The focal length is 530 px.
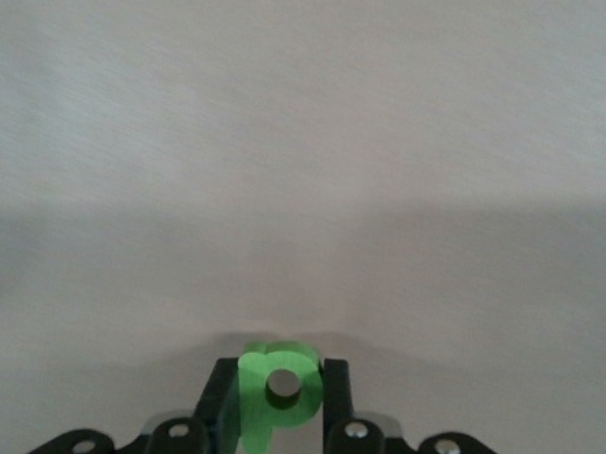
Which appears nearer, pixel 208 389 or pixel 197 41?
pixel 208 389

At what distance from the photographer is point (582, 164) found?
0.16 m

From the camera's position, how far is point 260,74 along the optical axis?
6.66 inches

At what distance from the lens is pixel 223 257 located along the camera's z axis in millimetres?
176

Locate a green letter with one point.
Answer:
(277, 395)

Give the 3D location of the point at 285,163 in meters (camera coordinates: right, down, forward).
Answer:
(-0.006, -0.021, 0.171)

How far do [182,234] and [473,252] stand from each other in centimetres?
9.5

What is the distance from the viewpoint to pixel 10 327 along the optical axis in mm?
184

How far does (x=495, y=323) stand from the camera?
0.17m

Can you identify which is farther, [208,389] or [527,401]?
[527,401]

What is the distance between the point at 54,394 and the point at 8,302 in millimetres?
35

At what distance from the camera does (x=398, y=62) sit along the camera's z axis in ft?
0.54

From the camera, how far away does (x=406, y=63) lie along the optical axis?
165mm

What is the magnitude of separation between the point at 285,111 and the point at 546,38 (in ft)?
0.28

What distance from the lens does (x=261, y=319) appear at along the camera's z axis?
17.7 centimetres

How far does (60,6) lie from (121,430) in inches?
5.66

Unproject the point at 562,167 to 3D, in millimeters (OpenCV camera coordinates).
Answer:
(82, -19, 164)
